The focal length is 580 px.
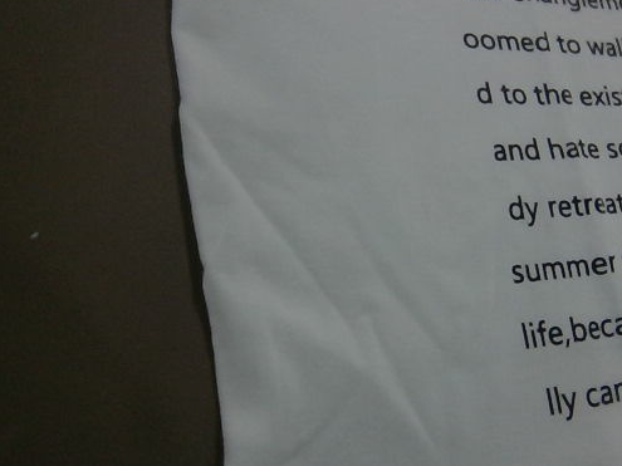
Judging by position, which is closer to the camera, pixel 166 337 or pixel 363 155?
pixel 166 337

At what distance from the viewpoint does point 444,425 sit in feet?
0.59

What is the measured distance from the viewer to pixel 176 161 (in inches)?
6.91

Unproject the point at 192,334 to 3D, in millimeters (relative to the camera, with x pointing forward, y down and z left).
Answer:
(166, 29, 33)

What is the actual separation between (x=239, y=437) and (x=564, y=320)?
11.9 centimetres

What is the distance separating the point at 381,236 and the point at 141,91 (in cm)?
8.6

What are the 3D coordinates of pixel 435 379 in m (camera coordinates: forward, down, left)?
(0.182, 0.046, -0.039)

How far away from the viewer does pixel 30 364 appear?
153 millimetres

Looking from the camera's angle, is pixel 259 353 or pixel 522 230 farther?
pixel 522 230

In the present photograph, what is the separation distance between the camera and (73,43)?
0.17 meters

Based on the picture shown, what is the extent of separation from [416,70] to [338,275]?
8.1 cm

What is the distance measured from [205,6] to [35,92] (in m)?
0.06

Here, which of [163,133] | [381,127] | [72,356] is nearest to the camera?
[72,356]

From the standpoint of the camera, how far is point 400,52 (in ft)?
0.68

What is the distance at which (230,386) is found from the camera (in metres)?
0.17

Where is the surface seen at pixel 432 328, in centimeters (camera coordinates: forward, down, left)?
(18.6, 3.1, -3.9)

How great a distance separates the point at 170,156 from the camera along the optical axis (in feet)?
0.58

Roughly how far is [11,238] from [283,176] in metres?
0.08

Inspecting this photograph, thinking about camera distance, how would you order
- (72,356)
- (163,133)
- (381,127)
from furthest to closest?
(381,127), (163,133), (72,356)

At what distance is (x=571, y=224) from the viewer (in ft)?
0.69

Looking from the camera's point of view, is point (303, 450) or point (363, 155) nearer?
point (303, 450)

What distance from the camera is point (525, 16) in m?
0.23

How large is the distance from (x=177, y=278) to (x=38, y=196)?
0.141 feet
